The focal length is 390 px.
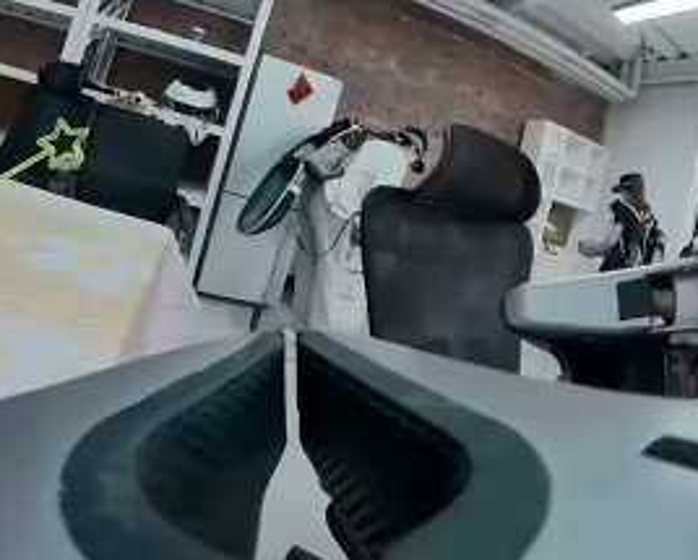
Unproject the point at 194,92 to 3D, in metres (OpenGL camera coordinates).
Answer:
(-0.854, 1.004, -1.875)

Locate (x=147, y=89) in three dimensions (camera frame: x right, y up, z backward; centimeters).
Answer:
(-132.6, 118.9, -213.7)

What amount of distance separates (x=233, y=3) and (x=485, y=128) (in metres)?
2.395

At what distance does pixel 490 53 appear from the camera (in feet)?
10.098

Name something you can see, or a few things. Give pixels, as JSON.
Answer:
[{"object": "star stick", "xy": [66, 149]}]

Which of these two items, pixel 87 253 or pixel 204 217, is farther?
pixel 204 217

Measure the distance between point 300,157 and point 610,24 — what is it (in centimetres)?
310.2

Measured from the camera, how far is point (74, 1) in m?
1.762

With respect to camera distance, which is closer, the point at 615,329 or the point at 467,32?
the point at 615,329

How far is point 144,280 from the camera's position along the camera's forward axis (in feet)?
1.592

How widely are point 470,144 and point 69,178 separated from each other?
66.77 inches

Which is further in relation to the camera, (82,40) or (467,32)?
(467,32)

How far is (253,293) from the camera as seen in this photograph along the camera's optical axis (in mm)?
2409

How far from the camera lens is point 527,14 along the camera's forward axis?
2964mm

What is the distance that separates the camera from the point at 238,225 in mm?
2188

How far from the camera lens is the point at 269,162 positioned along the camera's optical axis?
215.0 centimetres

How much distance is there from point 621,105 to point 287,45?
365.7 cm

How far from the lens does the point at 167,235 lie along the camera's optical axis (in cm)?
68.5
